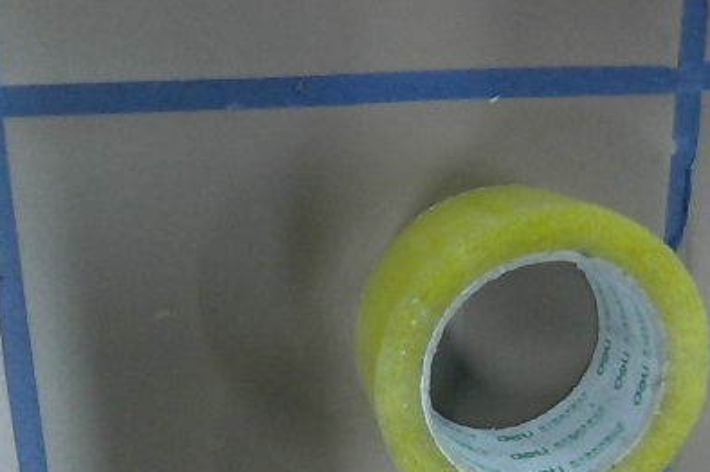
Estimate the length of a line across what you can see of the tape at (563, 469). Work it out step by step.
Actual span ≈ 10.8 cm
Opposite edges: (375, 409), (698, 297)
Span in pixels = √((698 - 375)² + (409 - 297)²) = 342 px
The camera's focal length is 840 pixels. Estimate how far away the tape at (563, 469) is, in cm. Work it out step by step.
Depth = focal length · actual span / span in pixels = 840 · 10.8 / 342 = 26.5 cm
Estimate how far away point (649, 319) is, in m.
0.271
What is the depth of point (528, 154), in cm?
29.5
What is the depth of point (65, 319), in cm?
28.9
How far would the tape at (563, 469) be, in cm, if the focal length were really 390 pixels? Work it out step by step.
Depth = focal length · actual span / span in pixels = 390 · 10.8 / 342 = 12.3 cm
